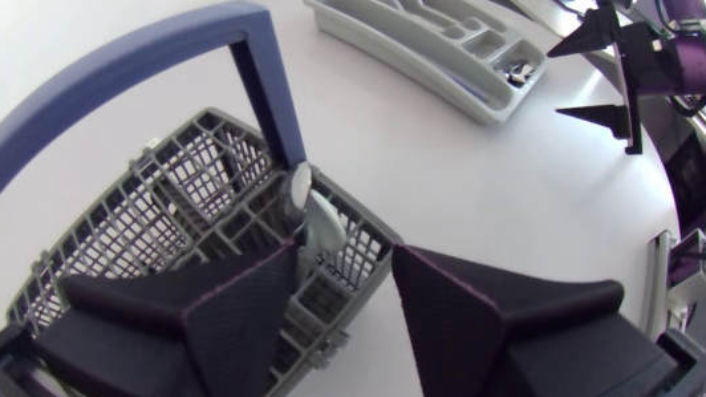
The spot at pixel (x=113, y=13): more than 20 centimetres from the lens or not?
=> yes
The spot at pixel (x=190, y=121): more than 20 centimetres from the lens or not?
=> no
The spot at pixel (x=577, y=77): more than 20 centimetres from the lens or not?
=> yes
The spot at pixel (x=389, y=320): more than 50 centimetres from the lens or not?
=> no
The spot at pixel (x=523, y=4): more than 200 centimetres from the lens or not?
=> no
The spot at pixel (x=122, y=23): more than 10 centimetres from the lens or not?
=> yes
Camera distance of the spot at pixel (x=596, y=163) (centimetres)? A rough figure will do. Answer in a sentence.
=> Along the camera's viewing axis, the spot at pixel (x=596, y=163) is 33 centimetres out.
